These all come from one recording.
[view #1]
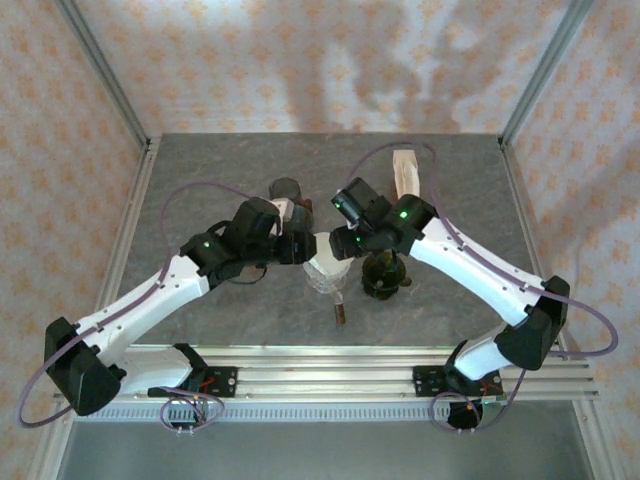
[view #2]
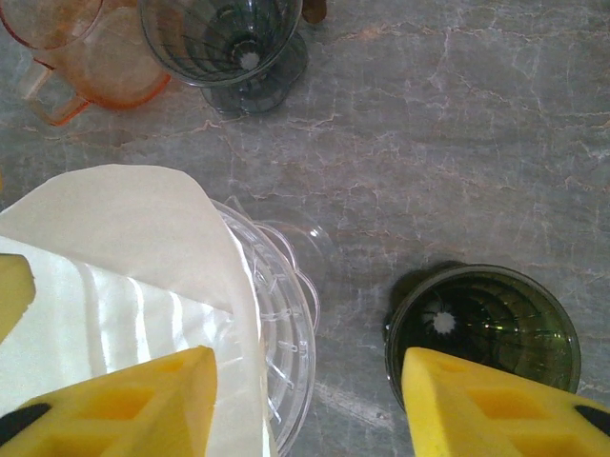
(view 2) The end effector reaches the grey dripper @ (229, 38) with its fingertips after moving 64 mm to the left, 77 mm up and 263 mm forward.
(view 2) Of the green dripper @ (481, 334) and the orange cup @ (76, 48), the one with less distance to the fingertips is the green dripper.
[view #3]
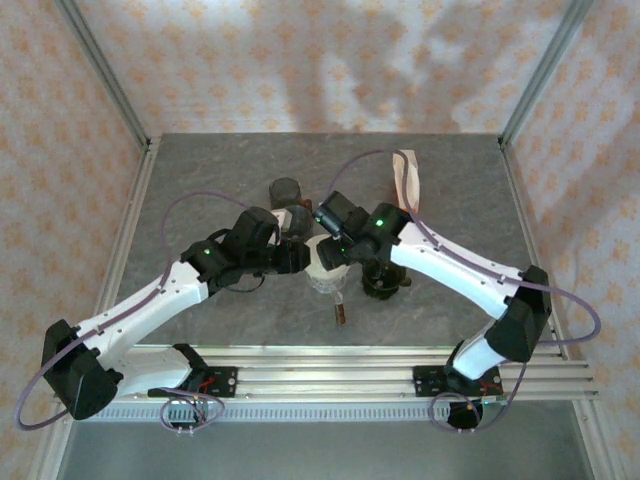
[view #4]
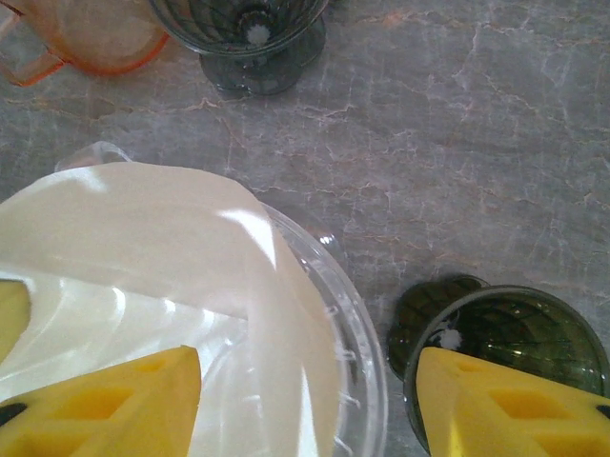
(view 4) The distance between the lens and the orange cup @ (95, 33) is 276 mm.
